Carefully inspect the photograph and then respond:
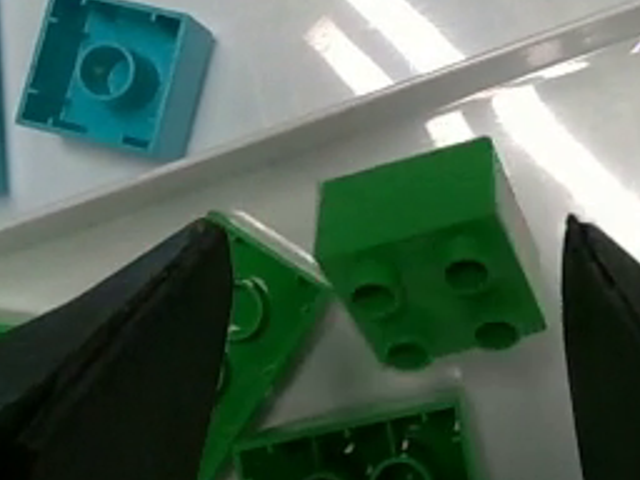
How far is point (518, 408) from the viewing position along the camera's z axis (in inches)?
8.59

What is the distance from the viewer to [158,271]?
125mm

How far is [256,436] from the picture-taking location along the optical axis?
212 millimetres

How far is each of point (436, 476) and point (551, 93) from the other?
0.285 feet

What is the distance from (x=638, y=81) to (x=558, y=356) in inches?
2.54

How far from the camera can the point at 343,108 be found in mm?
198

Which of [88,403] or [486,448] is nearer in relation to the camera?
[88,403]

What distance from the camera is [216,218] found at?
22.0cm

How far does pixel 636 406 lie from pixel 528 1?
144mm

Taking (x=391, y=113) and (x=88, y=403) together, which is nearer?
(x=88, y=403)

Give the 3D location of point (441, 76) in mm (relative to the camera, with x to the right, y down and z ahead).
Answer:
(25, -33, 196)

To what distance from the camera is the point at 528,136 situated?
0.22 meters

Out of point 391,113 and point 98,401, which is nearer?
point 98,401

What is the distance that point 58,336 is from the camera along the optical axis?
0.338ft

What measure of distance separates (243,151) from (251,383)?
5.1 cm

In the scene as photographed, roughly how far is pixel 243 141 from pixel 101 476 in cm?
10.8

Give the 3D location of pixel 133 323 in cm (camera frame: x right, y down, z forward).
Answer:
(-2.0, 0.9, 10.9)

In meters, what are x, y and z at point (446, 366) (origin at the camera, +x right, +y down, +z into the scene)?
(0.028, 0.028, 0.221)

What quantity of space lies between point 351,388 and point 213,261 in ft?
0.28

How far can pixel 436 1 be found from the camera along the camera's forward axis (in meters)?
0.22

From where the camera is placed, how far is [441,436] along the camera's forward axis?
0.660 ft
